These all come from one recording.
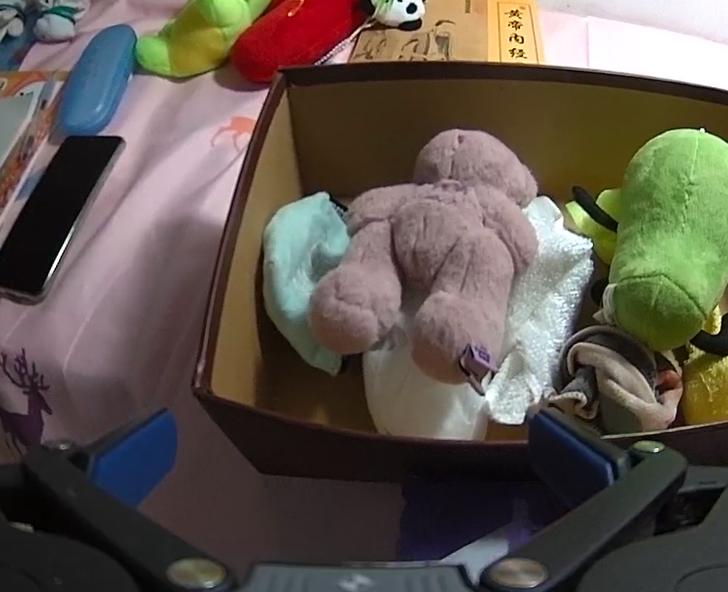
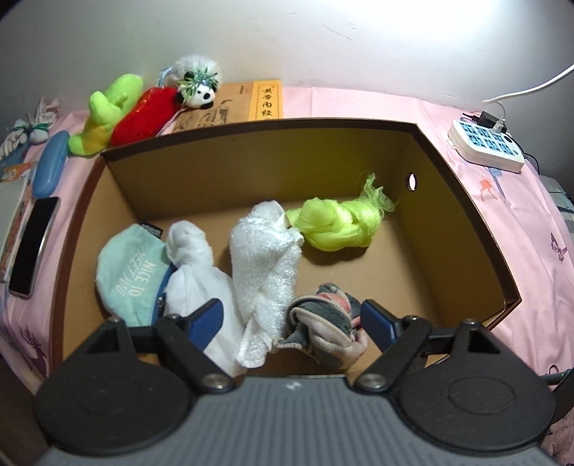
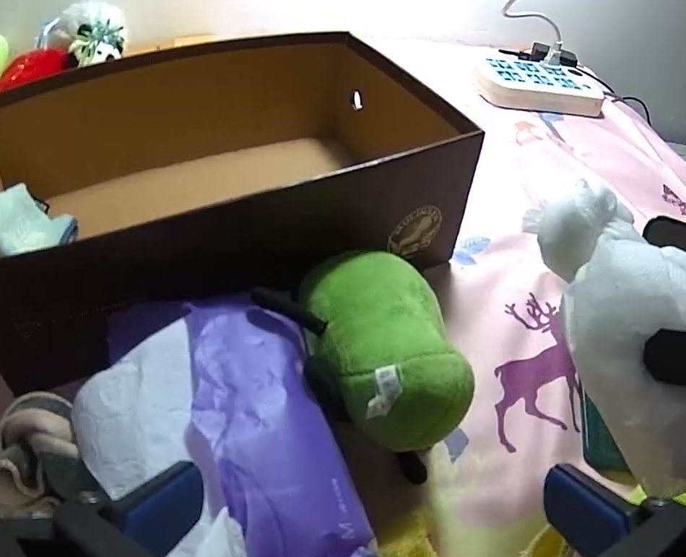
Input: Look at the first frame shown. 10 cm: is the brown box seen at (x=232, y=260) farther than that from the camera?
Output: Yes.
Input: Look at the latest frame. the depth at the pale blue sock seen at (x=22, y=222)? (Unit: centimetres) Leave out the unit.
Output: 31.2
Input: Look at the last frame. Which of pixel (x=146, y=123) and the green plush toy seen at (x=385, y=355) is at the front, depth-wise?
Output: green plush toy seen at (x=385, y=355)
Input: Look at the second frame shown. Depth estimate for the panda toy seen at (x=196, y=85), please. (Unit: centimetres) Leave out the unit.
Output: 37.4
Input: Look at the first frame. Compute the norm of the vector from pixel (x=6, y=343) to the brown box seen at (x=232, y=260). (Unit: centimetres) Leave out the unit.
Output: 24.6
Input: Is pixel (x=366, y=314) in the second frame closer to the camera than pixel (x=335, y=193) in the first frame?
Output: Yes.
